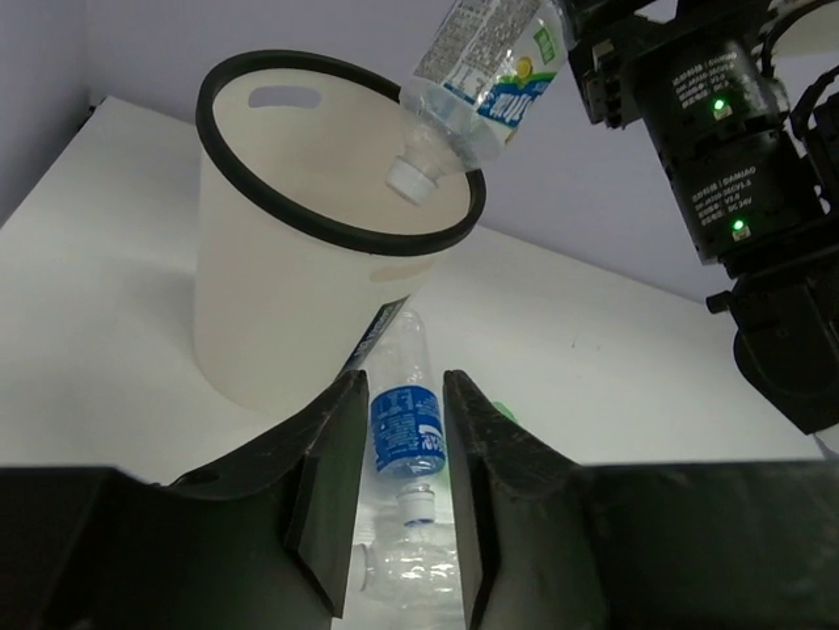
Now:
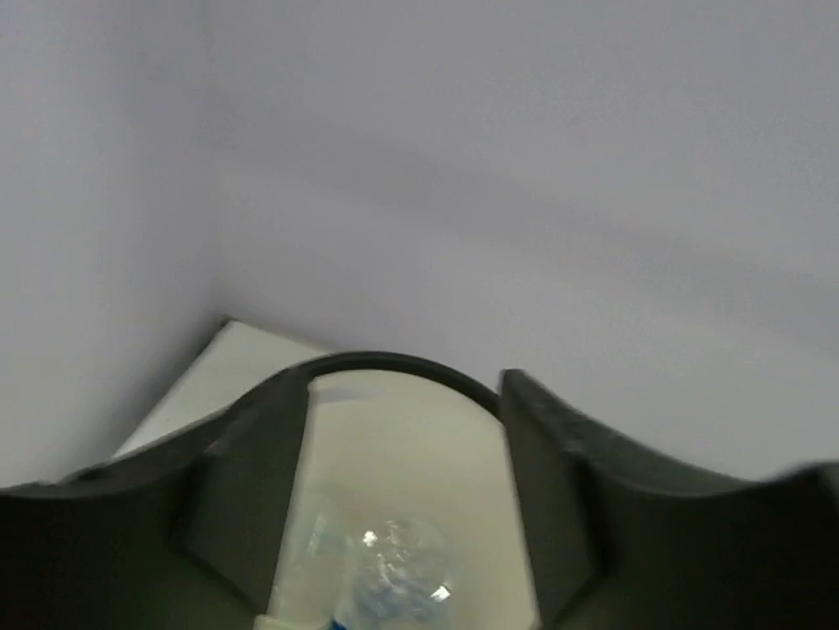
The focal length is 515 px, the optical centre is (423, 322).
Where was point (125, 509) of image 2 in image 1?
on the gripper
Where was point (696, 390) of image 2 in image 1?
[558, 156]
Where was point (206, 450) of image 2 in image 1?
on the gripper
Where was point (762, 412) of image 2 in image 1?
[603, 175]
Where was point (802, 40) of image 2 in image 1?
out of view
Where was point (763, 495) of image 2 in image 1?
on the gripper
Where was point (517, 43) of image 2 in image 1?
out of view
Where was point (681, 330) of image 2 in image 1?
[551, 96]
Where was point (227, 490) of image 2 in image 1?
on the gripper
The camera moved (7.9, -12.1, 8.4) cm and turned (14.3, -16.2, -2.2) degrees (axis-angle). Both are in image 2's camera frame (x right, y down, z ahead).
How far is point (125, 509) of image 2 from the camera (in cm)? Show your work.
In image 1: it moves with the camera, so can't triangulate
Depth by eye ≈ 5.9 cm
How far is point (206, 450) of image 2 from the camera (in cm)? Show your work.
In image 1: it moves with the camera, so can't triangulate
Depth by eye ≈ 8.5 cm
